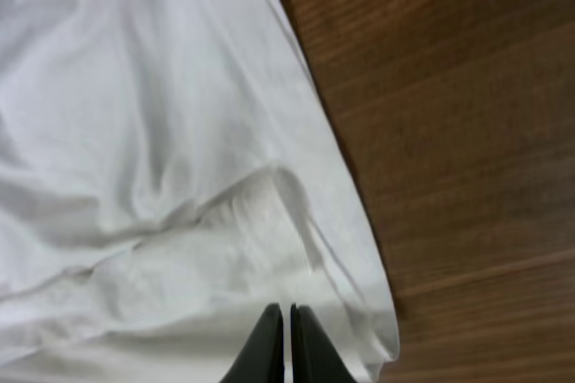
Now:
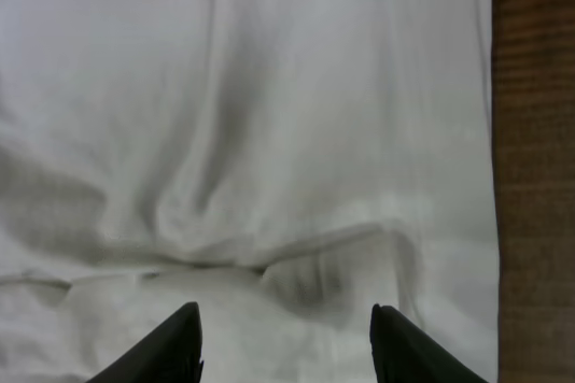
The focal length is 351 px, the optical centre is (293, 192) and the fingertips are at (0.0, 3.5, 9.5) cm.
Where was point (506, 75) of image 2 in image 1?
[311, 43]
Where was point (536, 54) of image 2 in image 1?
[322, 24]
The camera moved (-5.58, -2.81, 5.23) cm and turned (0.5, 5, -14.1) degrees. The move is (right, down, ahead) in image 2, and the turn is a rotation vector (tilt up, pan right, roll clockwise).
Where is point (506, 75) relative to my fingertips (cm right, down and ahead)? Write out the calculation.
Same point in image 1: (311, 43)
Lens distortion: small
Corrected for the turn = (311, 43) rotated by (-0.5, -5, 14.1) degrees = (316, 52)
Shift in x = 316 - 506 = -190 px
Pixels from centre = 316 - 293 = 23 px
Depth = (focal length * move right - pixels from centre * move ahead) / shift = (351 * (-5.58) - 23 * 5.23) / (-190) = (-1958.58 - 120.29) / (-190) = -2078.87 / (-190) = 10.9 cm
Right of the camera = (x - centre x) * depth / focal length = (506 - 293) * 10.9 / 351 = 6.6 cm
Down from the camera = (y - centre y) * depth / focal length = (75 - 192) * 10.9 / 351 = -3.6 cm
Offset = (right, down, depth) - fingertips = (6.6, -3.6, 10.9) - (0.0, 3.5, 9.5) = (6.6, -7.1, 1.4) cm
Is that point where the fingertips would close? no
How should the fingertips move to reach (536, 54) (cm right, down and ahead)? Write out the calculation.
Same point in image 1: (322, 24)
Lens distortion: small
Corrected for the turn = (322, 24) rotated by (-0.5, -5, 14.1) degrees = (331, 37)
Shift in x = 331 - 536 = -205 px
Pixels from centre = 331 - 293 = 38 px
Depth = (focal length * move right - pixels from centre * move ahead) / shift = (351 * (-5.58) - 38 * 5.23) / (-205) = (-1958.58 - 198.74) / (-205) = -2157.32 / (-205) = 10.5 cm
Right of the camera = (x - centre x) * depth / focal length = (536 - 293) * 10.5 / 351 = 7.3 cm
Down from the camera = (y - centre y) * depth / focal length = (54 - 192) * 10.5 / 351 = -4.1 cm
Offset = (right, down, depth) - fingertips = (7.3, -4.1, 10.5) - (0.0, 3.5, 9.5) = (7.3, -7.6, 1.0) cm
Is that point where the fingertips would close? no
